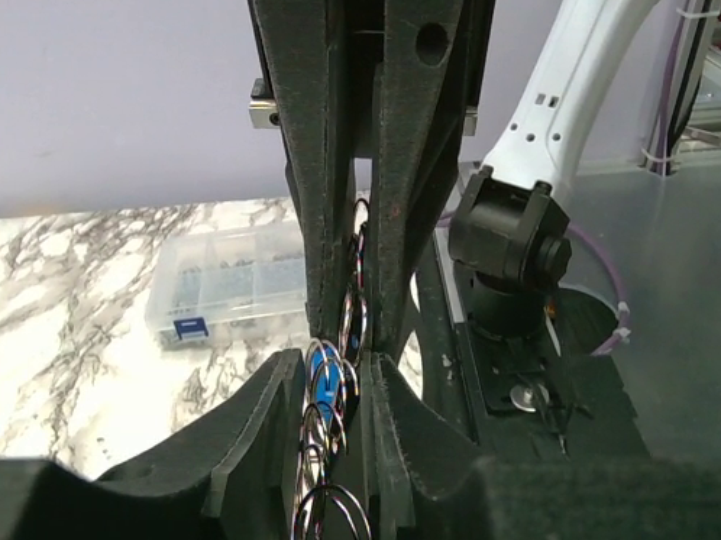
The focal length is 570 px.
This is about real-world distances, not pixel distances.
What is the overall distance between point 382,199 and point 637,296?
47.7cm

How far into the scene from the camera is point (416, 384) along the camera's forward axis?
0.481 metres

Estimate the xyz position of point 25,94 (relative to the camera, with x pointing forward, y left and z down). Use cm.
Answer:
(68.8, 40.6, -21.2)

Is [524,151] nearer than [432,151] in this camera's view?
No

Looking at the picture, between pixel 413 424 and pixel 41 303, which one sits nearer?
pixel 413 424

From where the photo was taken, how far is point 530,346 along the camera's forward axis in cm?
49.2

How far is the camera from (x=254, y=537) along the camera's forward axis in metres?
0.090

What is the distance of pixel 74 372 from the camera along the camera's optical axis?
517mm

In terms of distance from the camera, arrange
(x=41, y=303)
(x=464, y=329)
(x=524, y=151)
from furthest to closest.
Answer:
(x=41, y=303), (x=464, y=329), (x=524, y=151)

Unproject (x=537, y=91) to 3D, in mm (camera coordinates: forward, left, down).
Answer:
(429, -132, -133)

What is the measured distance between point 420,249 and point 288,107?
0.169ft

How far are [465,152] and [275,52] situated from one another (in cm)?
64.7

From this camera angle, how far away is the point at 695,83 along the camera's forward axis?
25.96 inches

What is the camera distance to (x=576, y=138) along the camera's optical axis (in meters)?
0.421

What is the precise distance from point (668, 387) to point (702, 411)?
3.1 cm

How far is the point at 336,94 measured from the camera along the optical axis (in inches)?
5.75

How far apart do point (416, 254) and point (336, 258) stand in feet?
0.074

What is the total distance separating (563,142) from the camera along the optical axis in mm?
417

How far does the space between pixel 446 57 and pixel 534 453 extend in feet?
1.159

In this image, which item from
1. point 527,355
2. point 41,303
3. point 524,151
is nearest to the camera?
point 524,151

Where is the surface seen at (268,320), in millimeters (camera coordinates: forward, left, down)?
(529, 86, 48)

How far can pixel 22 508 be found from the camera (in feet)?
0.113
